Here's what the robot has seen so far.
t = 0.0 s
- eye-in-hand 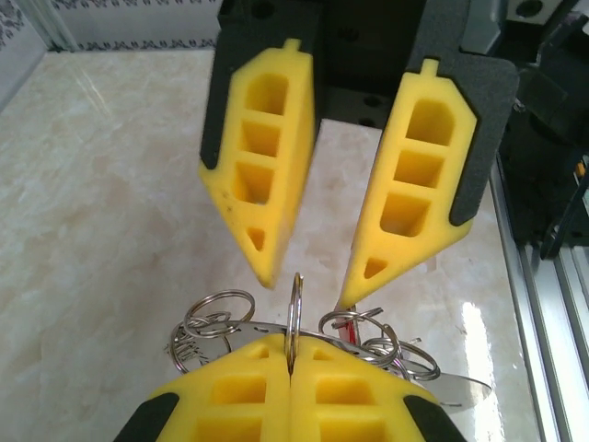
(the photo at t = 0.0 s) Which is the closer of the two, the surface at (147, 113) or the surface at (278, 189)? Going with the surface at (278, 189).
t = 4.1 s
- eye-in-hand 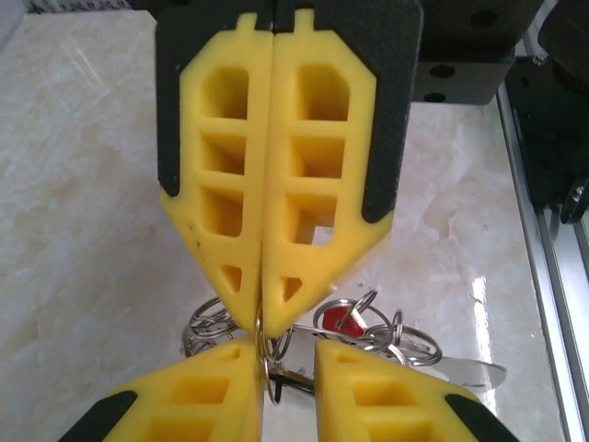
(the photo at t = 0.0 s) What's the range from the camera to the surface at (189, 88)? The surface at (189, 88) sits about 54.9 cm away.
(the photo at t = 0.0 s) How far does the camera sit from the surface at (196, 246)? It's roughly 39.7 cm from the lens.
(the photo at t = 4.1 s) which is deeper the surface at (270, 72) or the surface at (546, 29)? The surface at (546, 29) sits farther back.
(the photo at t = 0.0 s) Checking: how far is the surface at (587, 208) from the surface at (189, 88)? roughly 52.9 cm
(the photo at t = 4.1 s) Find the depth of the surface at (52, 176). Approximately 42.7 cm.
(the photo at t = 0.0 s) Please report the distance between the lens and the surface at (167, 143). I'd estimate 48.9 cm.
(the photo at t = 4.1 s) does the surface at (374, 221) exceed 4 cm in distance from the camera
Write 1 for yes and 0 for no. 1
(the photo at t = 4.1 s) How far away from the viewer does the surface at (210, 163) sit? I'd say 8.0 cm.
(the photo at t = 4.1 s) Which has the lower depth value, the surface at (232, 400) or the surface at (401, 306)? the surface at (232, 400)
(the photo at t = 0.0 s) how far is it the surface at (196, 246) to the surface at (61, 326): Around 15.5 cm, point to point.
